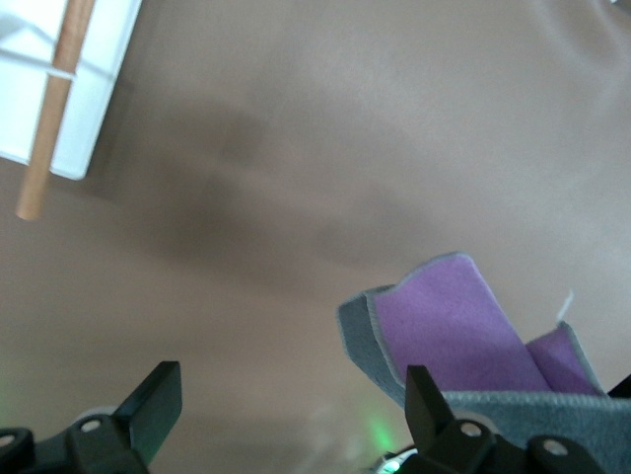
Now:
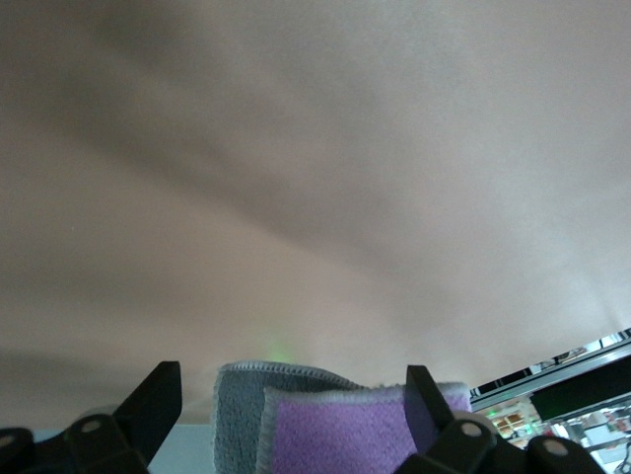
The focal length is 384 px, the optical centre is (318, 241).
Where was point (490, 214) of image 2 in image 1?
[498, 211]
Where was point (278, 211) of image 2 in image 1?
[336, 246]
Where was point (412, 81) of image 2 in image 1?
[397, 133]
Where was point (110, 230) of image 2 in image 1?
[230, 286]
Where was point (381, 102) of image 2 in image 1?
[381, 152]
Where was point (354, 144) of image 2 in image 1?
[374, 184]
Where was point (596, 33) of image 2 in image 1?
[504, 70]
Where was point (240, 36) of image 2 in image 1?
[289, 139]
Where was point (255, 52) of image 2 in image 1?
[299, 145]
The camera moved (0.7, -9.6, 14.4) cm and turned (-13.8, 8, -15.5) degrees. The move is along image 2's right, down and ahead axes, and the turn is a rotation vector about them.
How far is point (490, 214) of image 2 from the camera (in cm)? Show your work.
Same point in image 1: (498, 211)
Lens distortion: small
Without the rotation = (498, 211) rotated by (13.8, -8, 15.5) degrees = (455, 162)
Parallax in y = 162 - 214 = -52 px
Pixels from centre = 162 - 241 = -79 px
Depth = (focal length * move down - pixels from centre * move ahead) / parallax = (384 * (-9.6) - (-79) * 14.4) / (-52) = (-3686.4 - (-1137.6)) / (-52) = -2548.8 / (-52) = 49.0 cm
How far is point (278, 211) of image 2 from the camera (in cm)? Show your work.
Same point in image 1: (336, 246)
Lens distortion: small
Without the rotation = (336, 246) rotated by (13.8, -8, 15.5) degrees = (293, 150)
Parallax in y = 150 - 211 = -61 px
Pixels from centre = 150 - 241 = -91 px
Depth = (focal length * move down - pixels from centre * move ahead) / parallax = (384 * (-9.6) - (-91) * 14.4) / (-61) = (-3686.4 - (-1310.4)) / (-61) = -2376 / (-61) = 39.0 cm
